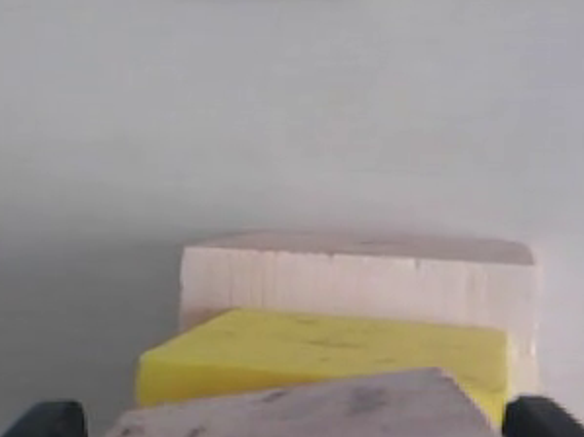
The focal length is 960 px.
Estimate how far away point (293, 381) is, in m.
0.15
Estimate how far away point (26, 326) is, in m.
0.32
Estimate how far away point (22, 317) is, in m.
0.32
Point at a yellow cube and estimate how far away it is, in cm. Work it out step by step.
Position in the image: (249, 350)
Endpoints: (142, 354), (507, 374)
Size in pixels = √((507 - 142)² + (374 - 354)²) = 366 px
Actual size ≈ 6.2 cm
Depth = focal length · actual size / size in pixels = 960 · 6.2 / 366 = 16.3 cm
